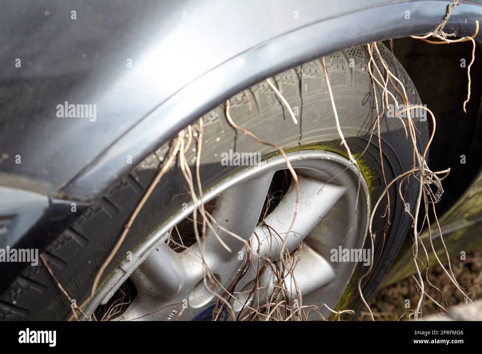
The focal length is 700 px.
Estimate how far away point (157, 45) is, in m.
0.682
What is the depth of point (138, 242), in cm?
73.5
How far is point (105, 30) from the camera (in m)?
0.680
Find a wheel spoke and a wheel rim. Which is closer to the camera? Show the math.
Wheel spoke: pixel (302, 220), depth: about 93.2 cm
Wheel rim: pixel (242, 219), depth: about 84.6 cm
Depths: 84.6 < 93.2
Closer: wheel rim
